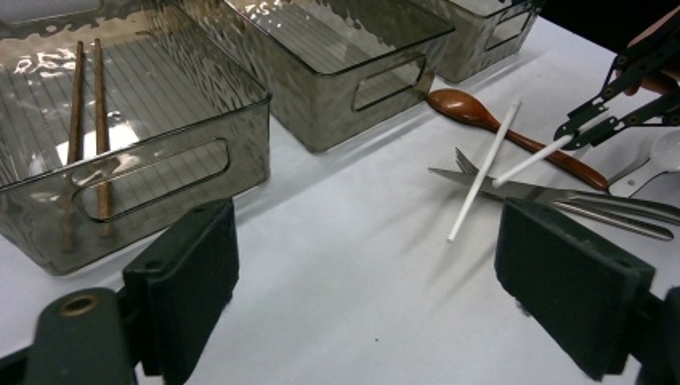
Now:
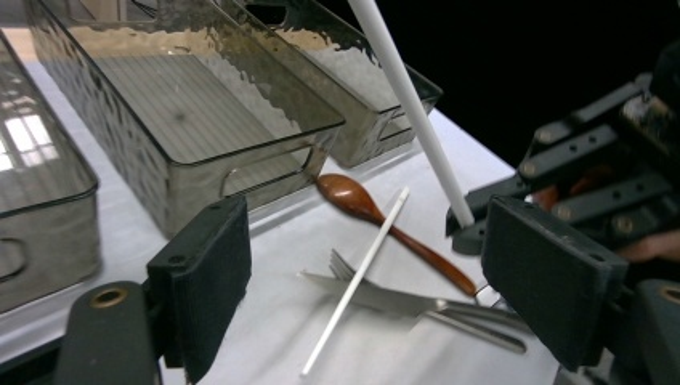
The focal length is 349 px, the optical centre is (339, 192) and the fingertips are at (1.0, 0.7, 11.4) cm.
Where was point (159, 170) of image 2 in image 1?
[303, 87]
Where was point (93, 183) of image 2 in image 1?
[266, 93]
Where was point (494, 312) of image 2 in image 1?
[633, 202]
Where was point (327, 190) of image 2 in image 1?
[440, 103]
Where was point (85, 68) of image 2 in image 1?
[231, 19]
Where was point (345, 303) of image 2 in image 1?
[474, 193]
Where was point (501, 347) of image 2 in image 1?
[642, 234]
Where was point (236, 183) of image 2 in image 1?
[361, 98]
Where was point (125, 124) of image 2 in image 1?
[269, 54]
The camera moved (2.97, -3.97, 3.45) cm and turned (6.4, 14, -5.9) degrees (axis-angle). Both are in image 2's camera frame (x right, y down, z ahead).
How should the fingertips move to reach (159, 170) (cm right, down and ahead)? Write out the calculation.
In image 1: (303, 87)
Lens distortion: small
With the camera's turn undone = (303, 87) rotated by (-6.4, -14, 5.9) degrees = (225, 116)
Parallax in x = 225 - 159 = 66 px
Pixels from centre = 225 - 339 = -114 px
Depth = (focal length · move right - pixels from centre · move ahead) / parallax = (349 · 2.97 - (-114) · 3.45) / 66 = (1036.53 - (-393.3)) / 66 = 1429.83 / 66 = 21.7 cm
Right of the camera = (x - centre x) · depth / focal length = (159 - 339) · 21.7 / 349 = -11.2 cm
Down from the camera = (y - centre y) · depth / focal length = (170 - 192) · 21.7 / 349 = -1.4 cm
From the fingertips = (right, down, depth) - fingertips = (-11.2, -1.4, 21.7) - (1.0, 0.7, 11.4) = (-12.2, -2.1, 10.3) cm
Between the fingers? no
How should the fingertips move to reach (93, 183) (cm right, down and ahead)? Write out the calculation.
In image 1: (266, 93)
Lens distortion: small
With the camera's turn undone = (266, 93) rotated by (-6.4, -14, 5.9) degrees = (183, 116)
Parallax in x = 183 - 93 = 90 px
Pixels from centre = 183 - 339 = -156 px
Depth = (focal length · move right - pixels from centre · move ahead) / parallax = (349 · 2.97 - (-156) · 3.45) / 90 = (1036.53 - (-538.2)) / 90 = 1574.73 / 90 = 17.5 cm
Right of the camera = (x - centre x) · depth / focal length = (93 - 339) · 17.5 / 349 = -12.3 cm
Down from the camera = (y - centre y) · depth / focal length = (183 - 192) · 17.5 / 349 = -0.5 cm
From the fingertips = (right, down, depth) - fingertips = (-12.3, -0.5, 17.5) - (1.0, 0.7, 11.4) = (-13.3, -1.2, 6.1) cm
Between the fingers? no
